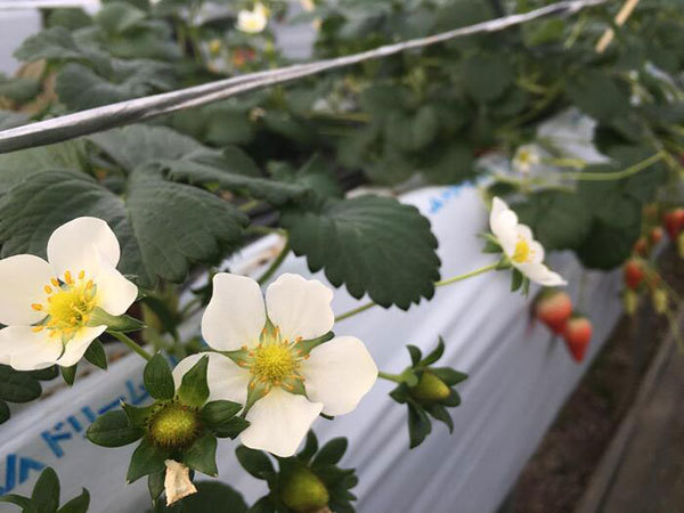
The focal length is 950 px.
The longest measurement of the white petal at x=279, y=422 is around 1.5 centimetres.
A gripper closing on the white strawberry flower at x=281, y=357 needs an opening of about 3.2 centimetres.
Of the serrated green leaf at x=368, y=247 and the white strawberry flower at x=281, y=357, nearest the camera position is the white strawberry flower.
